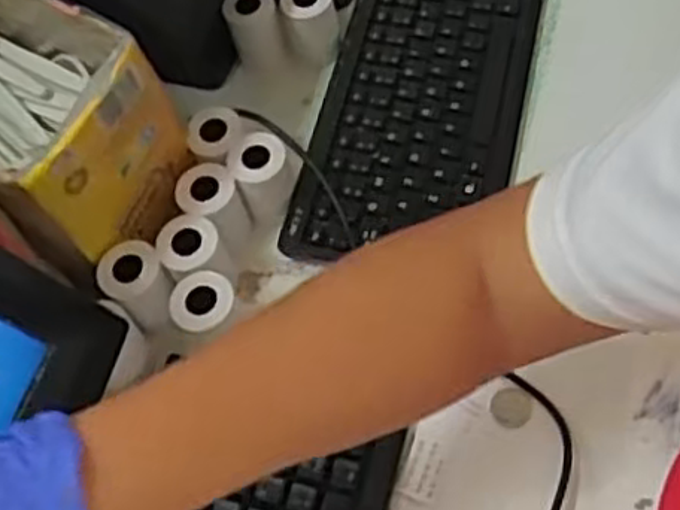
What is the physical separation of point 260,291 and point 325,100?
14.7cm

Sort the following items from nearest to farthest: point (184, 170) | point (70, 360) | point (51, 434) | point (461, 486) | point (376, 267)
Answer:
point (51, 434), point (376, 267), point (70, 360), point (461, 486), point (184, 170)

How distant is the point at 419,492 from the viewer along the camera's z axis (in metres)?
0.548

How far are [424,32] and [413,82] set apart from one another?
0.155 feet

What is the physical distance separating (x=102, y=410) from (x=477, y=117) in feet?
1.241

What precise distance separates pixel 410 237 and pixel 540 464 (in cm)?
21.3

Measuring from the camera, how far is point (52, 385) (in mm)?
454

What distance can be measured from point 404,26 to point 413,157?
115 mm

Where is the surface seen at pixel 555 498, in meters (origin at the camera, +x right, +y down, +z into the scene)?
(0.121, 0.134, 0.533)

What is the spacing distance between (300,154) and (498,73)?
0.161m

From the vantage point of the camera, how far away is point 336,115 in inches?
25.65

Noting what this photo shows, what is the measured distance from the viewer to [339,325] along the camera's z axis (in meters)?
0.370

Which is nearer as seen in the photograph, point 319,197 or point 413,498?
point 413,498

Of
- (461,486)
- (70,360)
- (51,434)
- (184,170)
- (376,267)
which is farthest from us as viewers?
(184,170)

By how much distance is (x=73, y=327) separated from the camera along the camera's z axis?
46.0cm

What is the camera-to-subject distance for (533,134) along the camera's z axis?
63.1 centimetres

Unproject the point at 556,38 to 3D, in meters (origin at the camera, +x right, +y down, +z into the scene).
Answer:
(0.162, -0.162, 0.675)

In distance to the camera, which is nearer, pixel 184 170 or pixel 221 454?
pixel 221 454

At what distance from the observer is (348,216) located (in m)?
0.613

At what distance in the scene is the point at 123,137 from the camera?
54.5cm

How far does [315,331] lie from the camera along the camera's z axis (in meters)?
0.367

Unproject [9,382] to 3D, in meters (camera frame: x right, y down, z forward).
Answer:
(-0.150, 0.057, 0.444)

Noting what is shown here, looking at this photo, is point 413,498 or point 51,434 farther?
point 413,498
